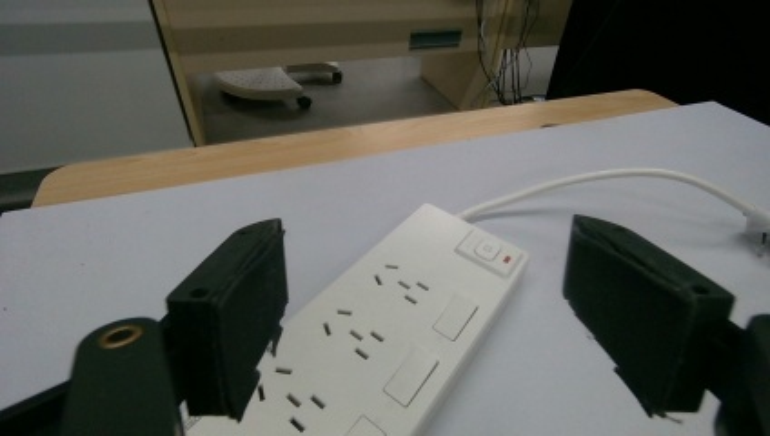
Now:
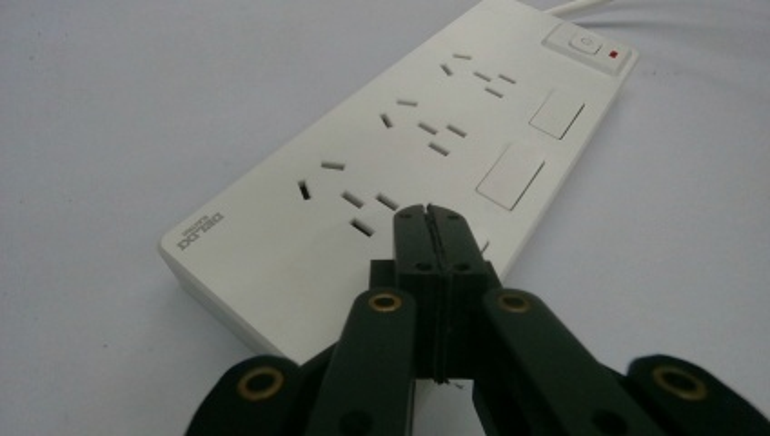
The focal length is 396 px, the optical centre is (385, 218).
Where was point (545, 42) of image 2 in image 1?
[456, 250]
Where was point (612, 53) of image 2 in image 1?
[506, 258]
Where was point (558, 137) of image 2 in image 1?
[452, 339]
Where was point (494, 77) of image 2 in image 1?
[413, 284]
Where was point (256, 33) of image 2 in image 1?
hidden
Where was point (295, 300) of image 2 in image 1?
out of view
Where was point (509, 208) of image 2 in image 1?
[405, 404]
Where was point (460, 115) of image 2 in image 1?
[382, 322]
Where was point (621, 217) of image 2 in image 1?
[510, 396]
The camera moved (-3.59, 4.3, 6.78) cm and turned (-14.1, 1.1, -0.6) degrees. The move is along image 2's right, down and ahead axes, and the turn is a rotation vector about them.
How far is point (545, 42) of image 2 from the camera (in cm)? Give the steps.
Match in image 1: (456, 250)
Lens distortion: small
With the camera's turn undone = (456, 250) rotated by (14.1, -1.1, 0.6) degrees = (449, 153)
Shift in y = 153 − 42 = 111 px
Pixels from centre = 153 − 218 = -65 px
Depth = (focal length × move down − pixels from centre × move ahead) / shift = (396 × 4.3 − (-65) × 6.78) / 111 = (1702.8 − (-440.7)) / 111 = 2143.5 / 111 = 19.3 cm
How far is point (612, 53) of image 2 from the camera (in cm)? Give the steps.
Match in image 1: (506, 258)
Lens distortion: small
With the camera's turn undone = (506, 258) rotated by (14.1, -1.1, 0.6) degrees = (498, 161)
Shift in x = 498 − 612 = -114 px
Pixels from centre = 498 − 385 = 113 px
Depth = (focal length × move right − pixels from centre × move ahead) / shift = (396 × (-3.59) − 113 × 6.78) / (-114) = (-1421.64 − 766.14) / (-114) = -2187.78 / (-114) = 19.2 cm
